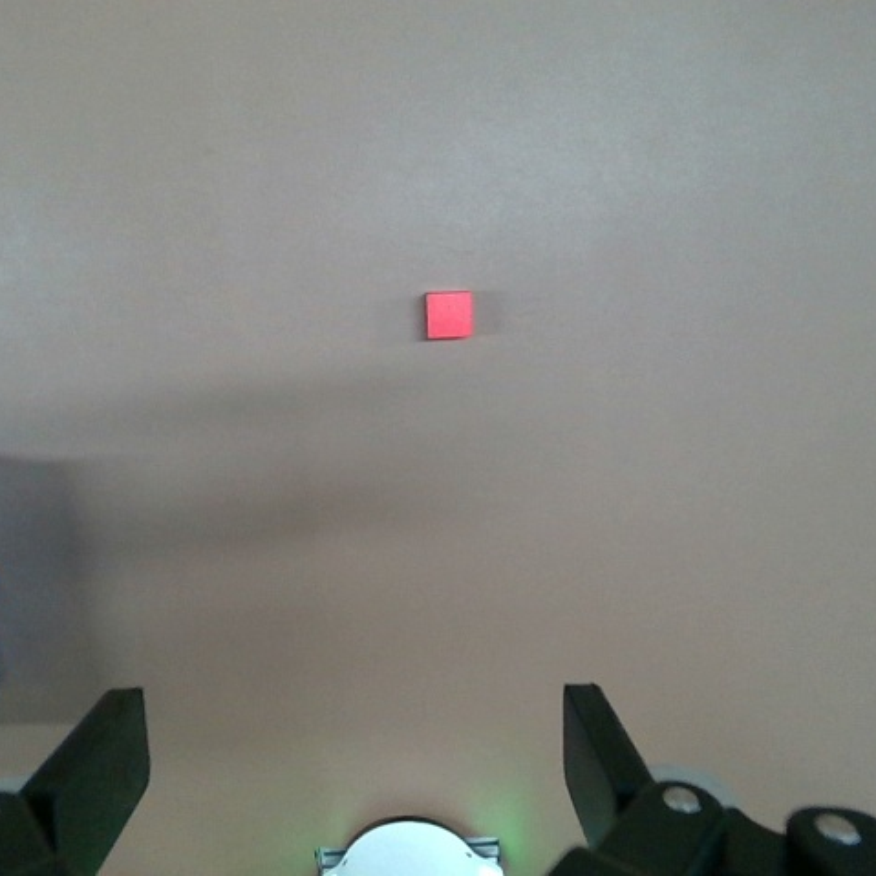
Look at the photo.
Q1. Test item: indicate whether the red cube is located left or right of the gripper. Tell me briefly.
A1. Hmm, right.

Q2. Tell me the distance between the camera and the red cube. Tell me briefly.
A2. Close to 558 mm.

Q3. In the wrist camera's image, what's the vertical gap between the red cube and the gripper's pointing direction? Tell me briefly.
A3. The red cube is 111 mm up.

